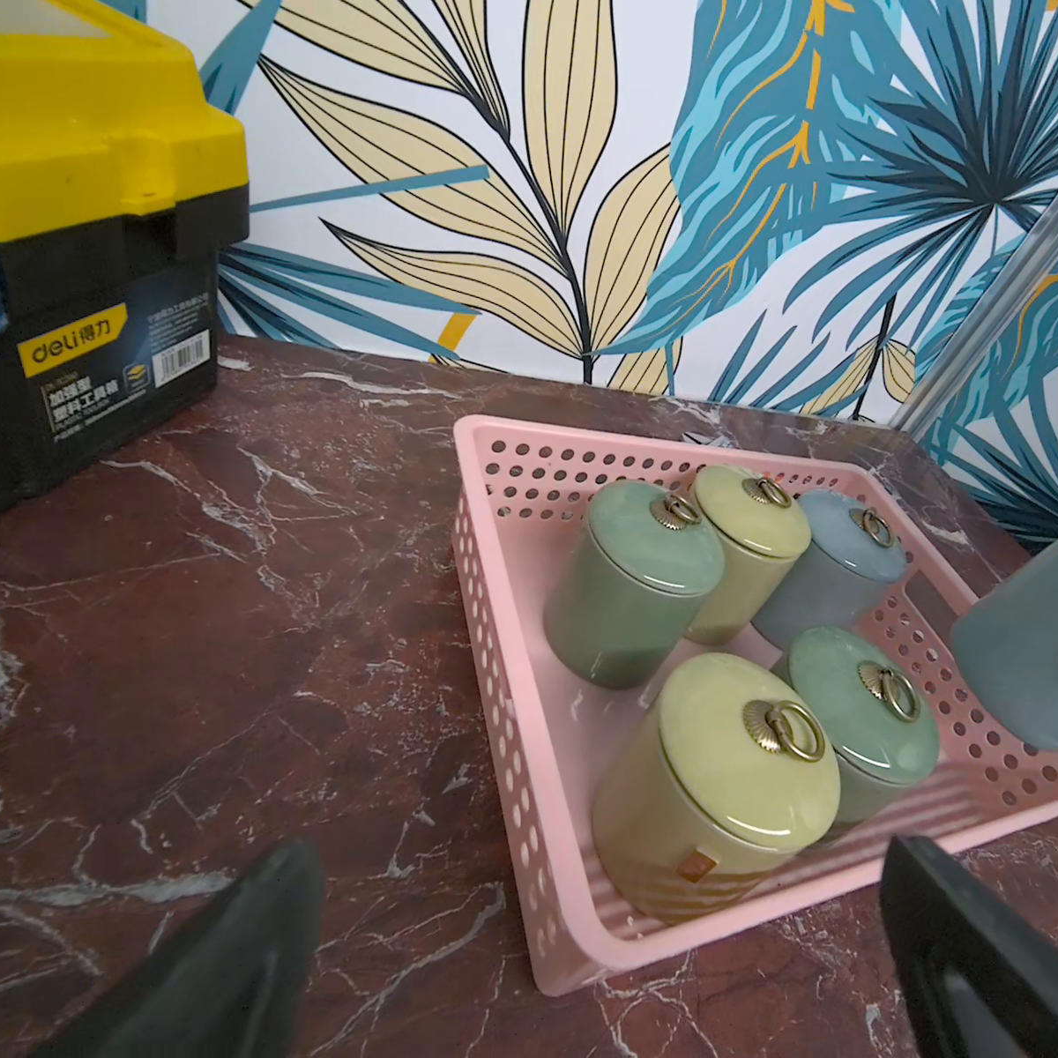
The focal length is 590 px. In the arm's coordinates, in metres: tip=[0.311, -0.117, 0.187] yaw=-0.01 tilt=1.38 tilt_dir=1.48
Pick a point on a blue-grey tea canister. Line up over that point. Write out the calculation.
Blue-grey tea canister: at (1030, 642)
Where the gripper would land: below the picture
Gap right in the picture ≈ 0.244 m
Gap up in the picture ≈ 0.151 m
Picture right, in the arm's axes = (cos(yaw), sin(yaw)) = (cos(-0.01), sin(-0.01)) = (1.000, -0.010)
Picture up, in the arm's axes = (-sin(yaw), cos(yaw)) = (0.010, 1.000)
Move = gap right * picture right + gap up * picture up = 0.244 * (1.000, -0.010) + 0.151 * (0.010, 1.000) = (0.246, 0.149) m
Target = tip + move = (0.311, -0.117) + (0.246, 0.149) = (0.557, 0.032) m
Distance to move = sqrt(0.246^2 + 0.149^2) = 0.288 m
Lined up to begin with (within 0.02 m)? 0.288 >= 0.02, so no
